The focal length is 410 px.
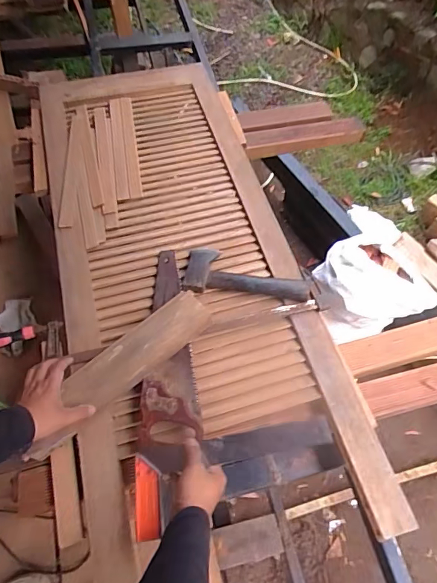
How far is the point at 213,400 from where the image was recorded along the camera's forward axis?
76.7 cm

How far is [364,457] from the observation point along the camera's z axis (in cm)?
68.8

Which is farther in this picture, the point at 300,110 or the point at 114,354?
the point at 300,110

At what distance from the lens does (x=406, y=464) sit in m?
1.78

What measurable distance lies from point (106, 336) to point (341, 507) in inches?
54.26

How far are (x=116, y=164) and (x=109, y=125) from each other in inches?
5.53

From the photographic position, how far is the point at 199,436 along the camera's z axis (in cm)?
67.4

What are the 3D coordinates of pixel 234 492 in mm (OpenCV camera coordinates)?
(30, 369, 752)

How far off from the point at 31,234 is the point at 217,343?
37.79 inches

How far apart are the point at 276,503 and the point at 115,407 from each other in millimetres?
600

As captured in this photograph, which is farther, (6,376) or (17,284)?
(17,284)

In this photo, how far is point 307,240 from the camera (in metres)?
2.43

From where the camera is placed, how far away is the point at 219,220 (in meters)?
0.98

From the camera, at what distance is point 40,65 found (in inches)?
88.82

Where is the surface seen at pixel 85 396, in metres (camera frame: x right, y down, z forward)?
(-0.232, 0.184, 0.726)

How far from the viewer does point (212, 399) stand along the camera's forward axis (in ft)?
2.52

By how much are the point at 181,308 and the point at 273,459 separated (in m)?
0.34

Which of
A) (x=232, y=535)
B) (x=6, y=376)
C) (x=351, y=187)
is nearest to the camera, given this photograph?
(x=232, y=535)

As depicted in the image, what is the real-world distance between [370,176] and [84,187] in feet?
7.14

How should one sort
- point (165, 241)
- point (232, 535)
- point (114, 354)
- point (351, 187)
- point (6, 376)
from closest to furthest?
point (114, 354)
point (165, 241)
point (232, 535)
point (6, 376)
point (351, 187)

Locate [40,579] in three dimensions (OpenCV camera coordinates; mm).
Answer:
(-411, 665, 958)

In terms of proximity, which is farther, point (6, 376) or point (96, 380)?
point (6, 376)

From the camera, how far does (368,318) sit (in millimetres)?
1695
